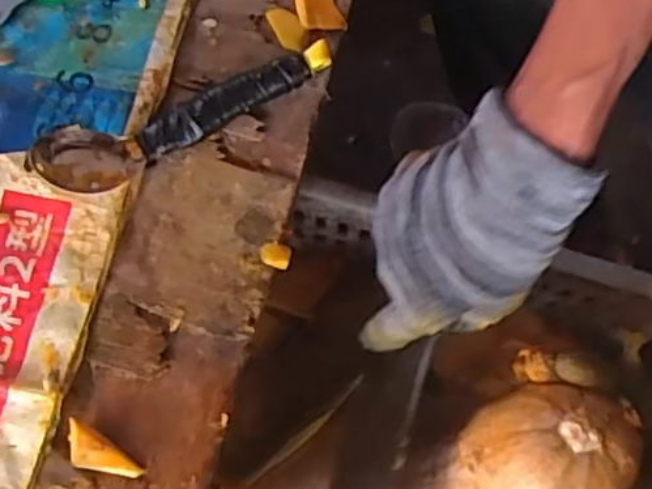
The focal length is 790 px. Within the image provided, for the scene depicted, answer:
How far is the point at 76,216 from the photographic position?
418mm

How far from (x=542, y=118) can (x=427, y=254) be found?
80 millimetres

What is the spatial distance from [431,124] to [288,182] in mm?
393

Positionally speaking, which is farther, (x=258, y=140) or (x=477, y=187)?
(x=258, y=140)

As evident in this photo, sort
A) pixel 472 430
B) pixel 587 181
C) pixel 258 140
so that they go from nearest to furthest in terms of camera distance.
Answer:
pixel 587 181, pixel 472 430, pixel 258 140

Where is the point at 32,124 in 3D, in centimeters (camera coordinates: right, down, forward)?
(-16.3, -6.6, 43.3)

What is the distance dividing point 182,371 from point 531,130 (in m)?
0.204

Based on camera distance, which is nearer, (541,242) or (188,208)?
(541,242)

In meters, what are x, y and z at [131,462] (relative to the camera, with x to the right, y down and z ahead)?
(-0.094, 0.105, 0.383)

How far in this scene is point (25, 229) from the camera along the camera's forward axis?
0.417 meters

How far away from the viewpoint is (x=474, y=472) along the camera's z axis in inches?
15.18

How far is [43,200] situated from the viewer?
0.420m

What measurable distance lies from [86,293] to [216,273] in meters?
0.068

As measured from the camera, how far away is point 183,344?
39.9cm

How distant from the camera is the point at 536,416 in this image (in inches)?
14.66

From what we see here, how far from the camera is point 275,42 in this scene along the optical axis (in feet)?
1.485

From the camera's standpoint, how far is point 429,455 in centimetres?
41.7

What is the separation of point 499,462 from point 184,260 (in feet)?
0.606

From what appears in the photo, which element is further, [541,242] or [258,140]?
[258,140]

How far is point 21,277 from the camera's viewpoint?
1.344 ft

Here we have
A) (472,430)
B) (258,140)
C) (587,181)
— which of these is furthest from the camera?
(258,140)

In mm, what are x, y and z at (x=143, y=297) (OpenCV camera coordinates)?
(-95, 27, 407)

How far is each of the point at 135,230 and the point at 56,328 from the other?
64mm
